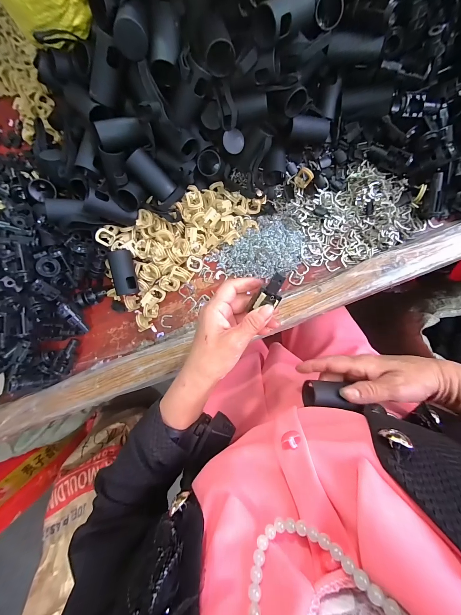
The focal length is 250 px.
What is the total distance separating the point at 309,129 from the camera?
0.309m

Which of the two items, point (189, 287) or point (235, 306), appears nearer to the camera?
point (235, 306)

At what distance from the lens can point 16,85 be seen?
40.2 centimetres

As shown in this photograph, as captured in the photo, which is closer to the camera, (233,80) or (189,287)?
(233,80)

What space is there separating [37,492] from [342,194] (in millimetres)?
1127

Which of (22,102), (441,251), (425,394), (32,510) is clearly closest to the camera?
(425,394)

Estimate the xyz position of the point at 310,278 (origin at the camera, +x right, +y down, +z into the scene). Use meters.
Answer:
(0.115, -0.043, 0.353)

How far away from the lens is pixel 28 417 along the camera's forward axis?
0.380 m

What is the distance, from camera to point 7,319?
0.343 metres

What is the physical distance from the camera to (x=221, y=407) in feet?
1.182

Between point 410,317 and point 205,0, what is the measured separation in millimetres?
516

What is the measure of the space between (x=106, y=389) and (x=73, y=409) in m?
0.059

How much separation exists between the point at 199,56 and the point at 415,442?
1.346 feet

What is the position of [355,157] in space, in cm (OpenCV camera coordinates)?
(17.4, -21.0, 33.3)

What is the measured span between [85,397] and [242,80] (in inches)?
17.92

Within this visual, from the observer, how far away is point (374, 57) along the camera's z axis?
276 millimetres

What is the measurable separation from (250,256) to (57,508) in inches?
32.37

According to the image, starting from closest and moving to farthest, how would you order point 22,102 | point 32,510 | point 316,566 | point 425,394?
point 316,566, point 425,394, point 22,102, point 32,510

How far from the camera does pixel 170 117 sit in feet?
0.910

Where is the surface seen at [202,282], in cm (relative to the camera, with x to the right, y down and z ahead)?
(-4.3, -3.9, 37.7)

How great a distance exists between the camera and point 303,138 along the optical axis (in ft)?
1.029

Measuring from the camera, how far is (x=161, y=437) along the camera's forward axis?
0.803 ft

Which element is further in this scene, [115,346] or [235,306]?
[115,346]
